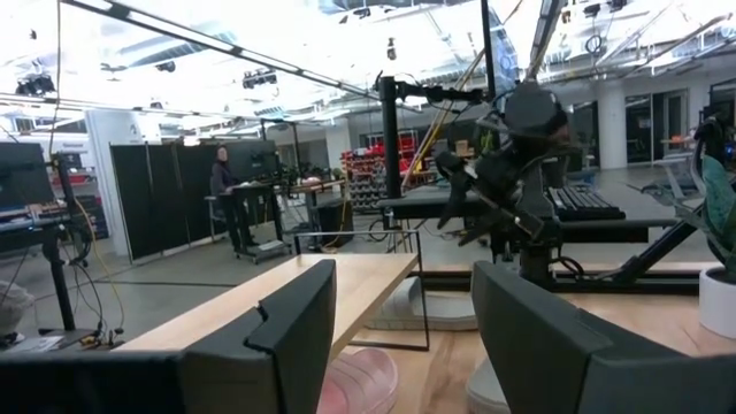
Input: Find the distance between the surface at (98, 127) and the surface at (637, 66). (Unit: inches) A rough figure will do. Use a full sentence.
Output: The 3D distance between the surface at (98, 127) and the surface at (637, 66) comes to 246 in.
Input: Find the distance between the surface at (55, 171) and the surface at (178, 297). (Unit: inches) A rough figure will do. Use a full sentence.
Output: The 3D distance between the surface at (55, 171) and the surface at (178, 297) comes to 49 in.
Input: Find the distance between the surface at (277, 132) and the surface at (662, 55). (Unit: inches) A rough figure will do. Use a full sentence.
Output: The 3D distance between the surface at (277, 132) and the surface at (662, 55) comes to 179 in.
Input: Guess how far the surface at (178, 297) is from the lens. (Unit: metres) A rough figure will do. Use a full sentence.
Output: The surface at (178, 297) is at a depth of 2.99 m.
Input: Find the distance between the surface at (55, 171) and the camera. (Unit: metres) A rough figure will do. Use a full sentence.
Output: In this image, the depth of the surface at (55, 171) is roughly 2.53 m.
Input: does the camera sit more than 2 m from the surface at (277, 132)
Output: Yes.
